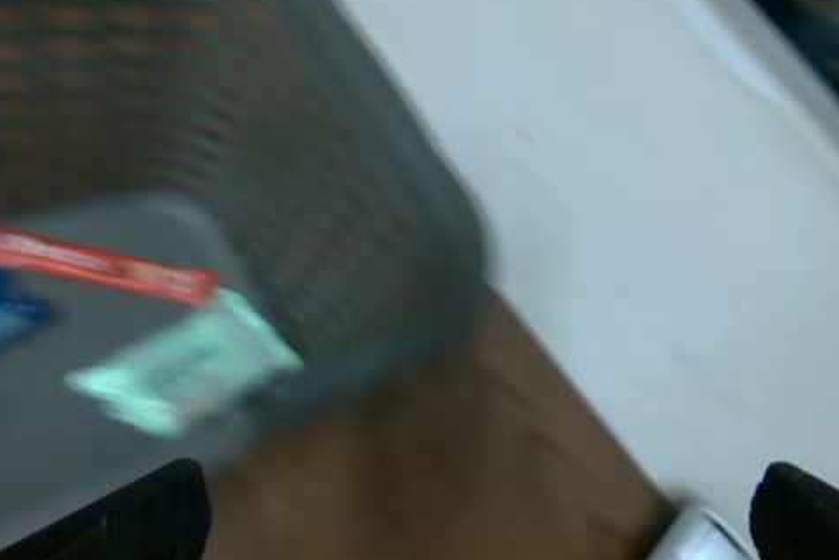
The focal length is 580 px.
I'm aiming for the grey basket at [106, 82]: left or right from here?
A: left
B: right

A

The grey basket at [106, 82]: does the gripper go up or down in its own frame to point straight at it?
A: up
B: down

A

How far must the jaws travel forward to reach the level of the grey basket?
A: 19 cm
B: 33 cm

B

